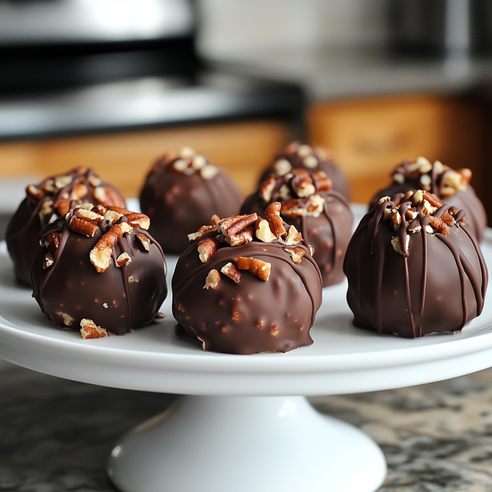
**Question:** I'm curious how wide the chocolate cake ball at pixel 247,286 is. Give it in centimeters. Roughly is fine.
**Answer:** approximately 4 cm

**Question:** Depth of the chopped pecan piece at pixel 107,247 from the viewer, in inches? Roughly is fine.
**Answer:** approximately 13 in

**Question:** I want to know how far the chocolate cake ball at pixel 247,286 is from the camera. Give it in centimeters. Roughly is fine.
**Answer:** approximately 31 cm

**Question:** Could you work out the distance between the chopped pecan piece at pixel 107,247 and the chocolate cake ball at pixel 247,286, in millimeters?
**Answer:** approximately 43 mm

